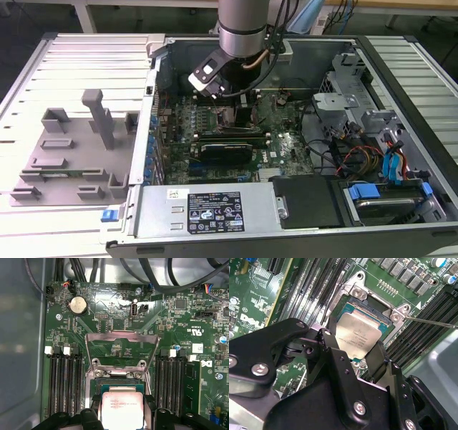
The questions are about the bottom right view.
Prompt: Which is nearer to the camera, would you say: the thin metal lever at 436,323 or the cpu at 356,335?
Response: the thin metal lever

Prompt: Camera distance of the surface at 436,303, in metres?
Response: 0.147 m

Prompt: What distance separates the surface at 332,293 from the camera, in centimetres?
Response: 14.3 cm

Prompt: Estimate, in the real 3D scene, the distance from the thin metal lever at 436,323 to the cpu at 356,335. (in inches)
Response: 2.6 in

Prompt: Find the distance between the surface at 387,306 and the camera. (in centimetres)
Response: 14.7 cm

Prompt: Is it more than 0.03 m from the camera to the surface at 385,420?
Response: yes

